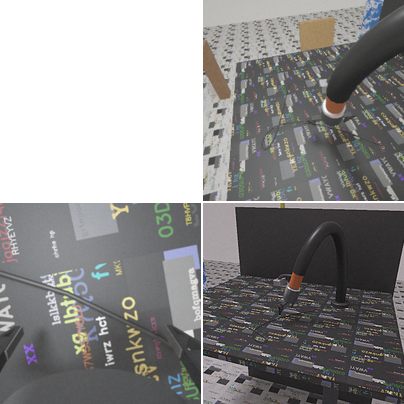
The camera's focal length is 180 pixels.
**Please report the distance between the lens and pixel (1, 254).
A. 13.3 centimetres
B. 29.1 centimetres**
A

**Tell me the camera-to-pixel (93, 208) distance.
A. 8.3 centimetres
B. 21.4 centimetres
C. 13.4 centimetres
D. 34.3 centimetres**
C

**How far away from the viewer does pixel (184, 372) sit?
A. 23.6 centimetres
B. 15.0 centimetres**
B

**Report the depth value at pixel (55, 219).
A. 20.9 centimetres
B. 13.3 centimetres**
B

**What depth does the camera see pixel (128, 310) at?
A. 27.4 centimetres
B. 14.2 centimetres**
B

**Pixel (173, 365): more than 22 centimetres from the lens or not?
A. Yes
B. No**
B

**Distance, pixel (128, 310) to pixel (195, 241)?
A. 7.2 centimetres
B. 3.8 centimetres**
A

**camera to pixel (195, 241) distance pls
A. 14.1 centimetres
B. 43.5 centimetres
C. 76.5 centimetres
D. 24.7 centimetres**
A

